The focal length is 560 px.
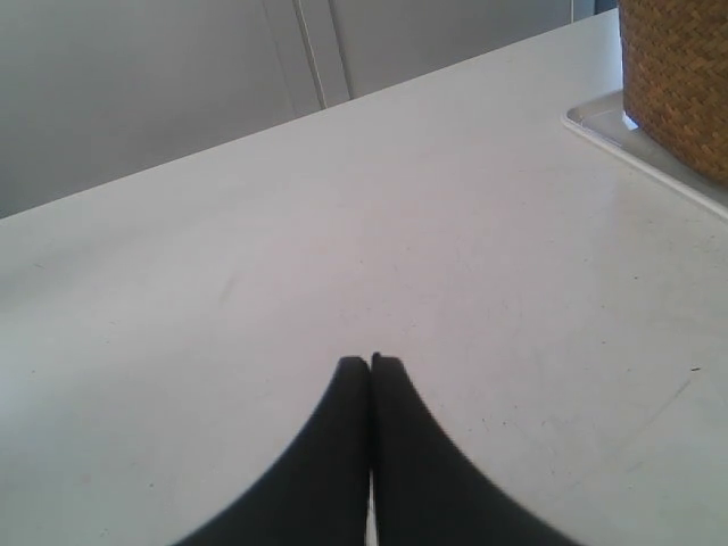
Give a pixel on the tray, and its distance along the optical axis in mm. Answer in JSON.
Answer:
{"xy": [593, 116], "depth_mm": 560}

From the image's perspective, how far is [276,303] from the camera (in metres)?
0.421

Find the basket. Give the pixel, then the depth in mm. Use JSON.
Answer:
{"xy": [680, 80], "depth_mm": 392}

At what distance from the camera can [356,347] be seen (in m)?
0.361

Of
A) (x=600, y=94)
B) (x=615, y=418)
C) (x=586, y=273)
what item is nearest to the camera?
(x=615, y=418)

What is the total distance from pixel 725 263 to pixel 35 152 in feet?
3.495

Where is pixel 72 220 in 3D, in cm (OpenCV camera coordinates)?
(-33.3, -3.2, 65.0)

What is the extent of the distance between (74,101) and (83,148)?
85 mm

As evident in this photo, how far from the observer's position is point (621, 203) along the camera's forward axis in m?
0.436

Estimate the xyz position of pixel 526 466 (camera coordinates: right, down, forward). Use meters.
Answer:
(0.078, 0.104, 0.269)

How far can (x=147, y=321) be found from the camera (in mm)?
439

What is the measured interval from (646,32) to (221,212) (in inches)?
16.06

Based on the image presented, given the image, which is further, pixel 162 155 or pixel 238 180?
pixel 162 155

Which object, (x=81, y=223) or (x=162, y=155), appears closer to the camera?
(x=81, y=223)

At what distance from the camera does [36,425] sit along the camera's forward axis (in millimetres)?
366

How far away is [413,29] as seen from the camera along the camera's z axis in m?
1.081

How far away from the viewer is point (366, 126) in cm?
69.9

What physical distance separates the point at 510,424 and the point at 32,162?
3.361ft

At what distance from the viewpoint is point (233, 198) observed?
0.606 m
